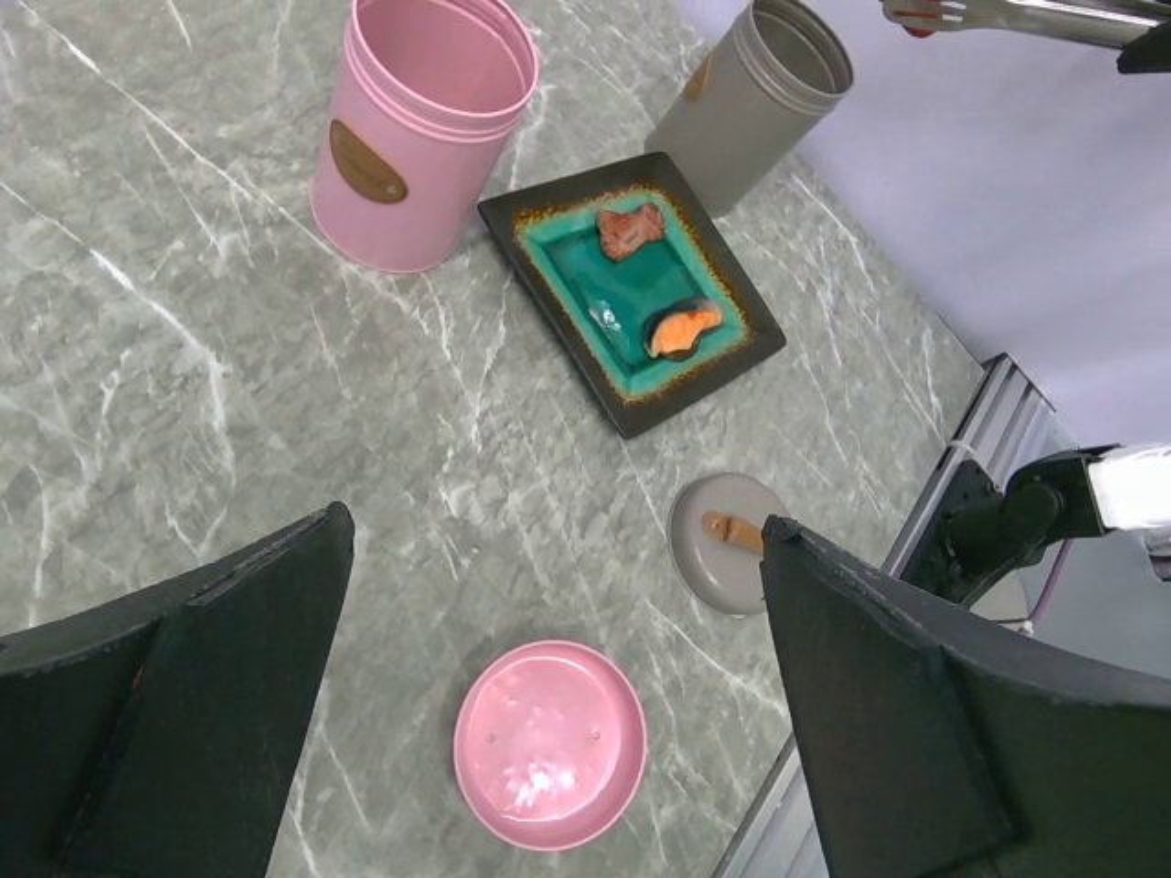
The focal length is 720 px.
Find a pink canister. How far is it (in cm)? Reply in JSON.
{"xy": [436, 74], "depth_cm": 45.4}
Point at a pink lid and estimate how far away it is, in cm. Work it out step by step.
Location: (551, 727)
Endpoints: (454, 745), (646, 745)
Size in the image = 646 − 454 = 192 px
Physical size ≈ 11.2 cm
Depth = focal length × physical size ÷ size in the image = 720 × 11.2 ÷ 192 = 42.0 cm
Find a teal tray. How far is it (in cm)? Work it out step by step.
Location: (599, 302)
Endpoints: (569, 178), (707, 392)
Size in the image = √((707 − 569)² + (392 − 178)²) = 255 px
Physical size ≈ 20.5 cm
Depth = focal length × physical size ÷ size in the image = 720 × 20.5 ÷ 255 = 57.9 cm
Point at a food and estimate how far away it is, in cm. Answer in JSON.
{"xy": [641, 227], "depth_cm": 59.8}
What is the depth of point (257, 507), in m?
0.41
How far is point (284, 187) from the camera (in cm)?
48.4
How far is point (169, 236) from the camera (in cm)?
43.7
